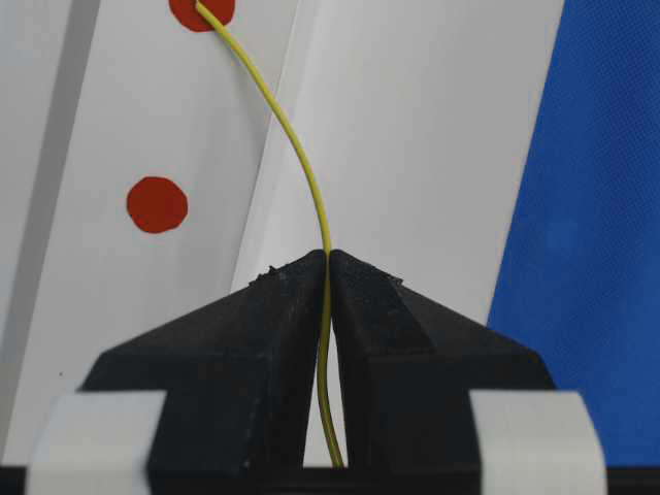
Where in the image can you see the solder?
(318, 197)

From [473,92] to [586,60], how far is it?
1.66 inches

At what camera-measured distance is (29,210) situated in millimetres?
198

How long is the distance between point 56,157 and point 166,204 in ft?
0.11

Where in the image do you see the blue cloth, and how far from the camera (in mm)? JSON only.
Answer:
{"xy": [588, 206], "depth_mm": 228}

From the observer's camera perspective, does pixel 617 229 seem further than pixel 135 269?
Yes

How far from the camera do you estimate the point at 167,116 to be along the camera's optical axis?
177 millimetres

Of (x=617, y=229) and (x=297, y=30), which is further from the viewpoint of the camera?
(x=617, y=229)

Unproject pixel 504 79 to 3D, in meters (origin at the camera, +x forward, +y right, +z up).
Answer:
(0.221, 0.063, 0.055)

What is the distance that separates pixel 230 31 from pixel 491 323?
0.427 feet

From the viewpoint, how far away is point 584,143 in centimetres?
22.7

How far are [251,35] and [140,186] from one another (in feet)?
0.17

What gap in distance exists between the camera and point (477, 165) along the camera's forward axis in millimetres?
222

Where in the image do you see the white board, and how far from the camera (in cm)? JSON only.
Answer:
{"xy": [413, 124], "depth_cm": 21.8}

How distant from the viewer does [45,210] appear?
0.19 metres

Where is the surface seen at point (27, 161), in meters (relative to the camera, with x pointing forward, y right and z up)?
(0.193, -0.086, 0.024)

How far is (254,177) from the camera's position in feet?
0.60

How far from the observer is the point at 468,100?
22.0 centimetres

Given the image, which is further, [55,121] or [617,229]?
[617,229]

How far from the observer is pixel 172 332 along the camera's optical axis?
101 mm
